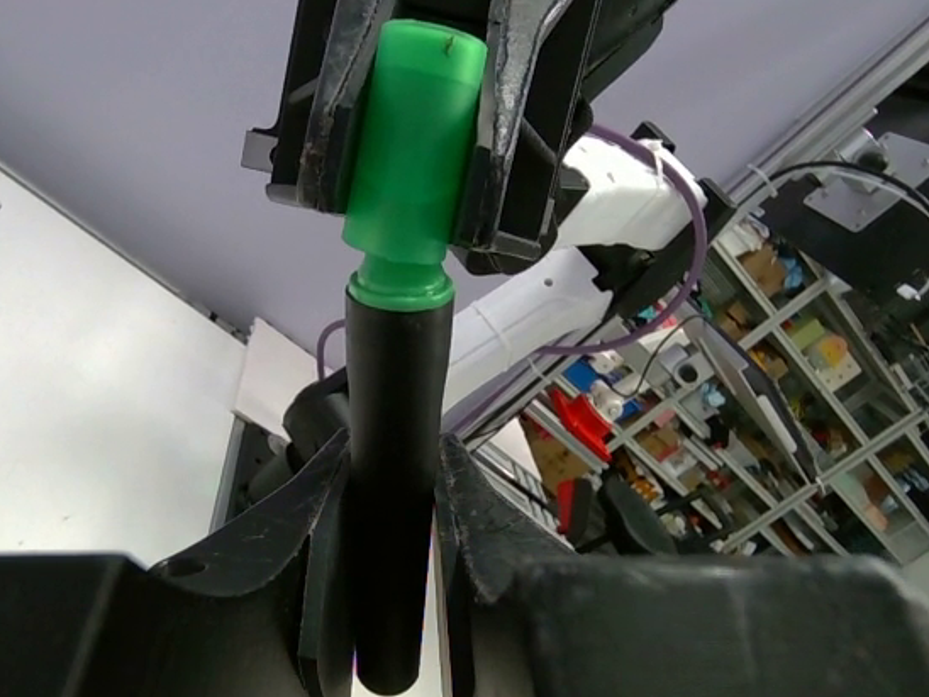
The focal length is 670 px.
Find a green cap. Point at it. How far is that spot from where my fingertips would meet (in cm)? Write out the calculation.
Where the fingertips would meet: pixel (397, 441), depth ≈ 14.9 cm
Green cap: pixel (416, 139), depth ≈ 8.8 cm
Ahead = object depth - fingertip depth = 8.8 - 14.9 = -6.1 cm
Right of the fingertips ≈ 0.5 cm
Down from the fingertips ≈ -4.7 cm
Straight-line distance = √(ahead² + right² + down²) = √((-6.1)² + 0.5² + (-4.7)²) = 7.7 cm
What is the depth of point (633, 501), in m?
2.175
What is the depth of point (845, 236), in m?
0.727
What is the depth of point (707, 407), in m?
4.203
